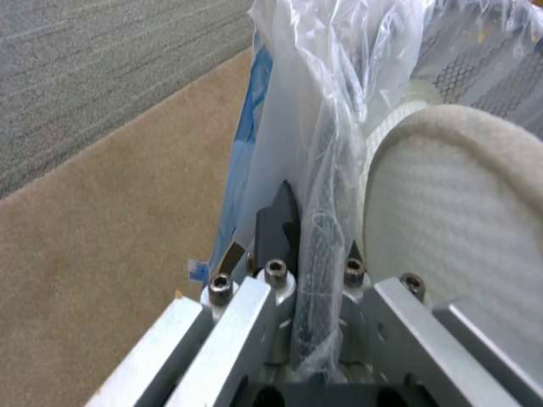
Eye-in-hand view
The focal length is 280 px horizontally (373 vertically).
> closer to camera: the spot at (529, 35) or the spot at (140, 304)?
the spot at (529, 35)
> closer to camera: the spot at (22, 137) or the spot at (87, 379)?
the spot at (87, 379)
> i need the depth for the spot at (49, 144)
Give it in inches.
~20.8 inches
